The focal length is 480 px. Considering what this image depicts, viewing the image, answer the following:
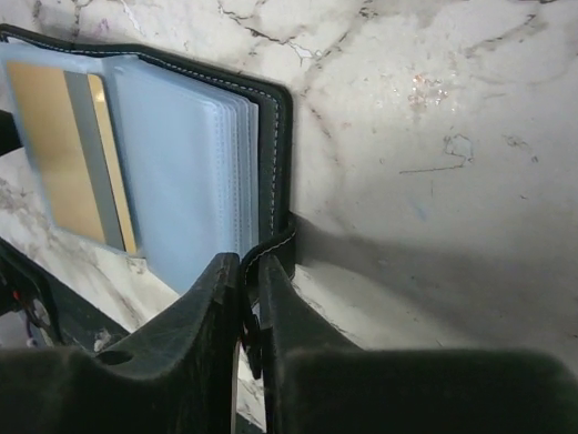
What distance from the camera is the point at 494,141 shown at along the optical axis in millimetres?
106

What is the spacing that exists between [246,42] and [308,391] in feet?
0.414

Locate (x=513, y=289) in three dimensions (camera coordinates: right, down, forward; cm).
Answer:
(5.3, 1.7, 11.8)

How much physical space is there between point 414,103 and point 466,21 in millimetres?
22

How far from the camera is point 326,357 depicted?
0.112 ft

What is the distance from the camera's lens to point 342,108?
0.128m

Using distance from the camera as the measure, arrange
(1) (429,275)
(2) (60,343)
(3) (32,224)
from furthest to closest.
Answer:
1. (2) (60,343)
2. (3) (32,224)
3. (1) (429,275)

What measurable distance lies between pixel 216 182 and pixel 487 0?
0.092m

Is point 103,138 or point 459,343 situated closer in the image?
point 459,343

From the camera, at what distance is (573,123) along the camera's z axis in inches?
3.71

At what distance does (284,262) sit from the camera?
0.525 feet

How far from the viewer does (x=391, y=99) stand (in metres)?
0.118

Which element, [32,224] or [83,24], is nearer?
[83,24]

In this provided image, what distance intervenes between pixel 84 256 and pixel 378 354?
0.319 metres

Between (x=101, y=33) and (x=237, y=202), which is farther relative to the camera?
(x=101, y=33)

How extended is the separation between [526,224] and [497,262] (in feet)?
0.043

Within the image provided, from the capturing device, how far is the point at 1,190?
1.284 feet

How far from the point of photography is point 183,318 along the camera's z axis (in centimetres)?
9.2

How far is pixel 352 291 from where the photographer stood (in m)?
0.156

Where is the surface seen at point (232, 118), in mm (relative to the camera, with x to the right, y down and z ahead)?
(-17, -29, 141)

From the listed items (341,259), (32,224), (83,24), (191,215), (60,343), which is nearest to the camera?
(341,259)

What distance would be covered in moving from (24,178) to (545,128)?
1.111 ft

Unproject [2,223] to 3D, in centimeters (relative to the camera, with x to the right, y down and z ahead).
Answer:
(-27.0, 0.6, 44.0)
